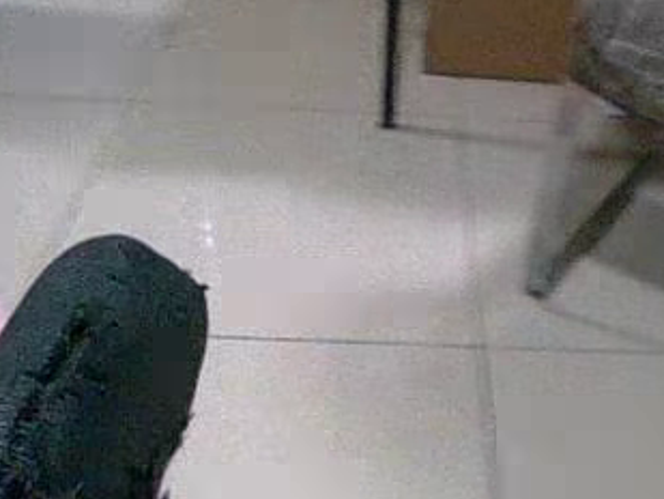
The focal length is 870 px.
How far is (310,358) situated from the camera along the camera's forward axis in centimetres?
96.9

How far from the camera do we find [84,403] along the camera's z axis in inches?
2.88

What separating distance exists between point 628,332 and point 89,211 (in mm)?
703

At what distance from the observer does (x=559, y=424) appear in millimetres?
887

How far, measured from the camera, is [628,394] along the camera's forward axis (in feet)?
2.994

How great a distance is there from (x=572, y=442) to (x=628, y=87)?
1.171 feet

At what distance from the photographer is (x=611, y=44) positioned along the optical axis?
778 mm

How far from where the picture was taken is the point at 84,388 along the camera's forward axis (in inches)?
2.92

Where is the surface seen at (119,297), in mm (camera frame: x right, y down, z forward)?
(-20, 5, 86)

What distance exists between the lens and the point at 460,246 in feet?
3.664

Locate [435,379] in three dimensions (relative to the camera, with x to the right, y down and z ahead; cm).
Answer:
(11.2, 14.0, 93.8)

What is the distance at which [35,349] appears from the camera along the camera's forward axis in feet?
0.245

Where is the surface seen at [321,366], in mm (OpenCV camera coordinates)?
(-10, 126, 957)

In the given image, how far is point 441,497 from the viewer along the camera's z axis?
826mm

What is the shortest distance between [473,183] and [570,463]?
485 mm
